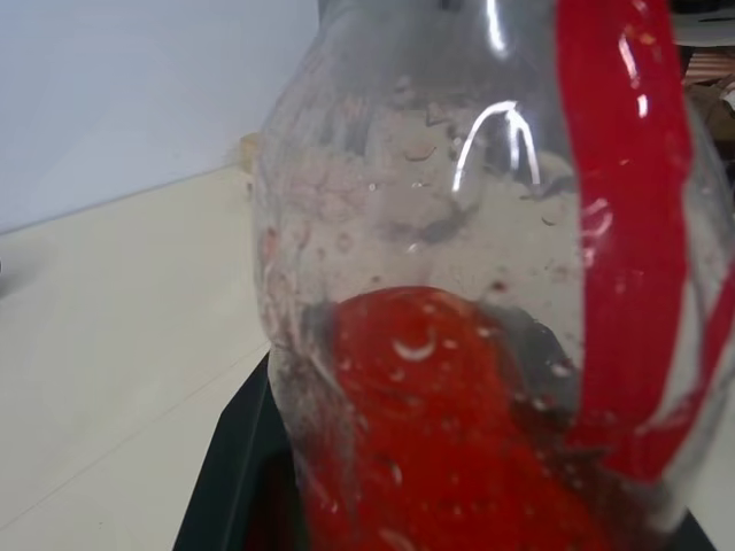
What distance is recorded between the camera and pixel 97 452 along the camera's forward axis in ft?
0.856

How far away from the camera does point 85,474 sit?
0.249 meters

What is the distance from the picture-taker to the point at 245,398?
0.071m

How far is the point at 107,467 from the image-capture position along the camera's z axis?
252 mm

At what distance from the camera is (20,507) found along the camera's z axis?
23.4 cm

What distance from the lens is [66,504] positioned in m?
0.234

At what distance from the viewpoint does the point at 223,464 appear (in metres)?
0.064
